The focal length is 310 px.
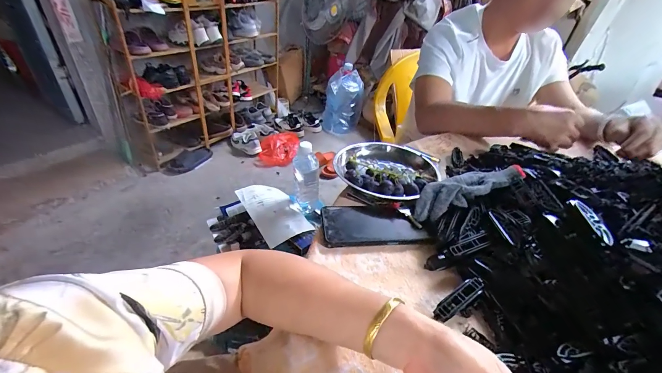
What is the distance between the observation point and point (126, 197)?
1.684 metres

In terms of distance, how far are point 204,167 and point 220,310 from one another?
5.912 feet

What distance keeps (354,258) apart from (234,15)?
7.132ft

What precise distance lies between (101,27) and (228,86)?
753 mm

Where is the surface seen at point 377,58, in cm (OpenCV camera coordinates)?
(40.5, -112.6, 269.6)

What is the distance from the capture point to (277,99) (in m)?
2.676

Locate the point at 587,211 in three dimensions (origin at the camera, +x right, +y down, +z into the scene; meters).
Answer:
(0.305, 0.030, 0.364)

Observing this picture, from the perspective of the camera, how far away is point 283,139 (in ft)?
7.195

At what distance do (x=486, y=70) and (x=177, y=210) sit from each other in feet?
5.046

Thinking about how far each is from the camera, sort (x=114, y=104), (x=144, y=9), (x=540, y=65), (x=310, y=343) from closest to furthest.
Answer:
(x=310, y=343) < (x=540, y=65) < (x=144, y=9) < (x=114, y=104)

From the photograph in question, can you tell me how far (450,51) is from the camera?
0.908 metres

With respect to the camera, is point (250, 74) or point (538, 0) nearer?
point (538, 0)

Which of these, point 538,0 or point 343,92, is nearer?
point 538,0

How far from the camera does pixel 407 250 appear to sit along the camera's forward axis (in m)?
0.431

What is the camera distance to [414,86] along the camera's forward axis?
97.9 cm

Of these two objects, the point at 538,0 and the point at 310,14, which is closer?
the point at 538,0

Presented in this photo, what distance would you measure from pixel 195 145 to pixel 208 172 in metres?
0.266

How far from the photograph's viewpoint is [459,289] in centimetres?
36.2

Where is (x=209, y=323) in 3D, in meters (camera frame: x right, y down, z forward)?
(-0.113, 0.127, 0.285)

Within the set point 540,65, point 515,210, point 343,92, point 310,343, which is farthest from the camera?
point 343,92

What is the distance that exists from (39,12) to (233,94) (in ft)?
3.454

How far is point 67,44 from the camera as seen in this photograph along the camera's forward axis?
5.465 feet

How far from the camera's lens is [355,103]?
2.442m
